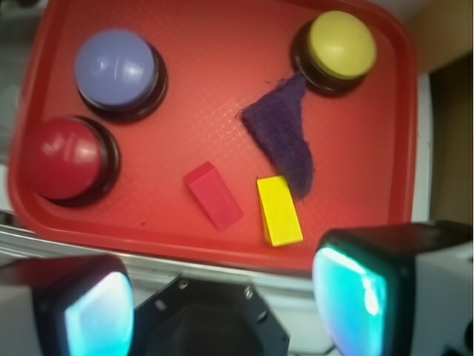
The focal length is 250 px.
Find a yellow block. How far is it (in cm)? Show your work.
Pixel: (282, 228)
Edges: (272, 177), (285, 244)
Size in pixels = sqrt((285 - 272)^2 + (244 - 177)^2) = 68 px
Real size: about 6.6 cm
Distance = focal length * real size / size in pixels = 250 * 6.6 / 68 = 24.3 cm
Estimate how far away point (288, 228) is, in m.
0.234
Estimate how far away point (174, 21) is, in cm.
24.7
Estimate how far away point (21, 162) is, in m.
0.205
